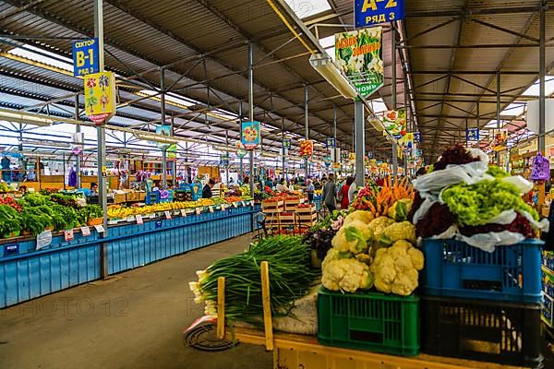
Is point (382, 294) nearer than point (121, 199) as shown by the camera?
Yes

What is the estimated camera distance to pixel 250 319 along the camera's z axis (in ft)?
6.65

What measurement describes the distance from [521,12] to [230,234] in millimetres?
9502

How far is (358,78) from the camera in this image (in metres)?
5.76

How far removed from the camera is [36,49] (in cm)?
992

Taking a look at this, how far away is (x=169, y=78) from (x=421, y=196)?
13.3 m

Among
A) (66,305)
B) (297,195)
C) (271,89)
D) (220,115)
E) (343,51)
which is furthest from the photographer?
(220,115)

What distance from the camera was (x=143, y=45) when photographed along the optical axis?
10.5m

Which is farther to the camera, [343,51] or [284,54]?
[284,54]

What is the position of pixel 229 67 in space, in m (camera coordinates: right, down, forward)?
(-1.73, -4.24, 13.01)

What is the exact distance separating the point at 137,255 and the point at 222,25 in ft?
21.7

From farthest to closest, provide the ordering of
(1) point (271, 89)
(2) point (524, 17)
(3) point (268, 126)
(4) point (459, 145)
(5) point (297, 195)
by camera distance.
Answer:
(3) point (268, 126) → (1) point (271, 89) → (2) point (524, 17) → (5) point (297, 195) → (4) point (459, 145)

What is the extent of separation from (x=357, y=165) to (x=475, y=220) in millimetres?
3129

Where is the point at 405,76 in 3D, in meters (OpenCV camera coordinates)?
(4.64, -3.91, 12.91)

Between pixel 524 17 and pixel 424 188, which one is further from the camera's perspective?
pixel 524 17

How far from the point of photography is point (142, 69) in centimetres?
1220

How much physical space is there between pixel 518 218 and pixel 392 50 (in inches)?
343

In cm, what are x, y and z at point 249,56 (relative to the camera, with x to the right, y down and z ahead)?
(-83, -390, 1092)

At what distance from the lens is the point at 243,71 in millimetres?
12477

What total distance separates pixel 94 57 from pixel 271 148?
101 ft

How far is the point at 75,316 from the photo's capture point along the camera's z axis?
4.48 m

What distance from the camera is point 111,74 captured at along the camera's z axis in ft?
18.3

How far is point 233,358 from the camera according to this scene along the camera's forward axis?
11.3 ft
